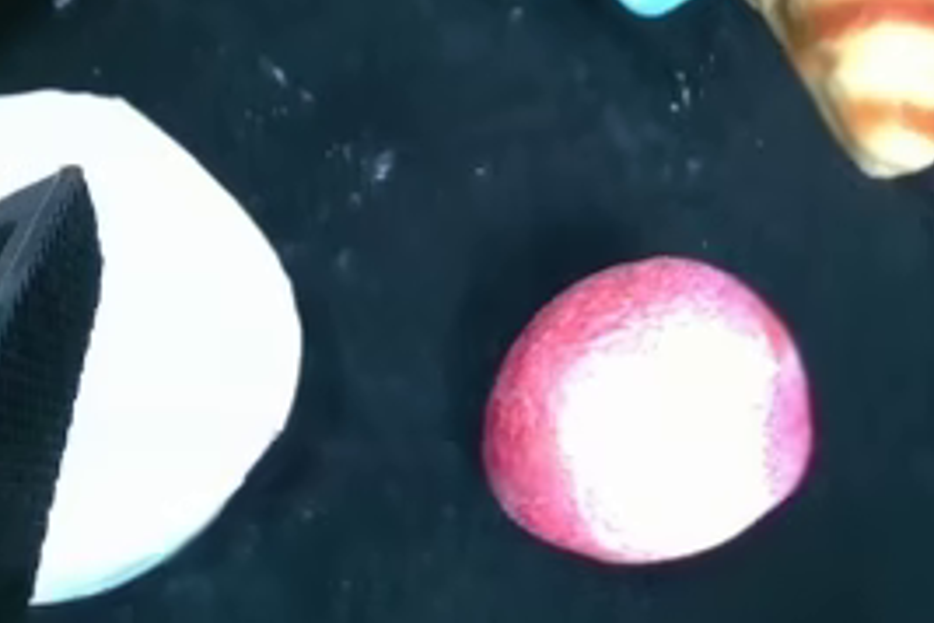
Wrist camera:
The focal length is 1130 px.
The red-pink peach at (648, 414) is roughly 0.075 m across.
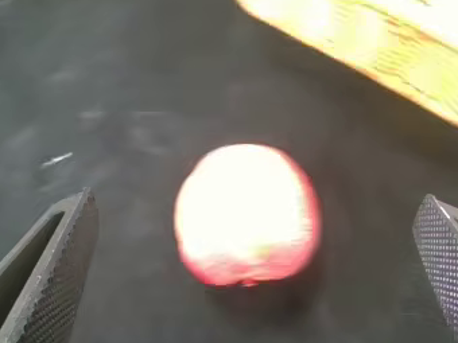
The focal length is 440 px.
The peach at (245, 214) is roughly 0.071 m across.
